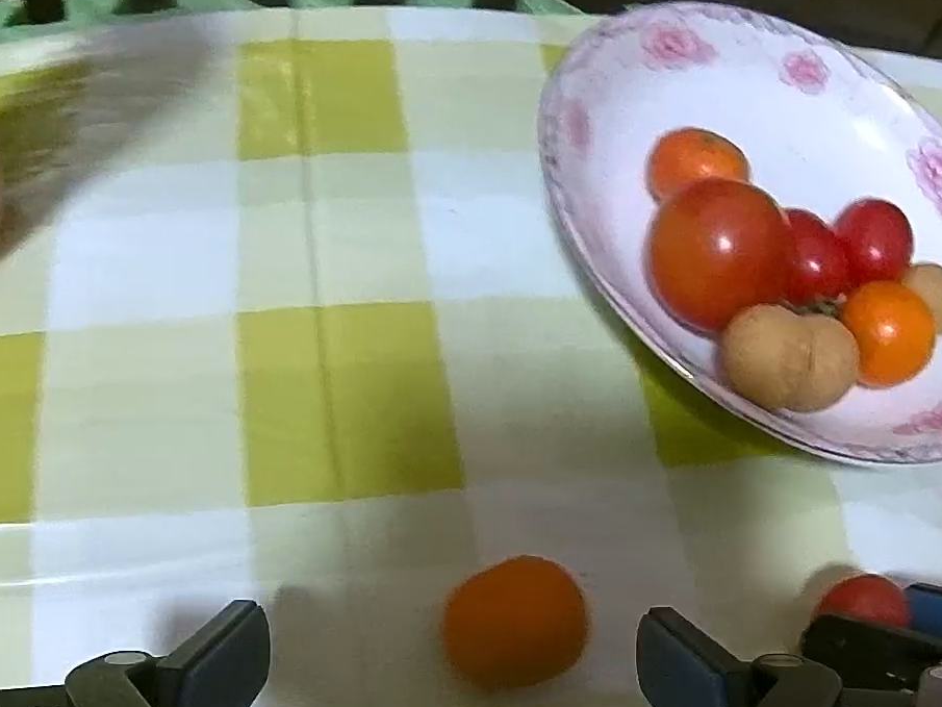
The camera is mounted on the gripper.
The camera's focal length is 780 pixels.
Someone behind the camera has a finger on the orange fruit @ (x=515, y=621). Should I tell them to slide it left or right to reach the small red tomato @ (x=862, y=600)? right
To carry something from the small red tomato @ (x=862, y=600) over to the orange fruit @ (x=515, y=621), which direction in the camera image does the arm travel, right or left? left
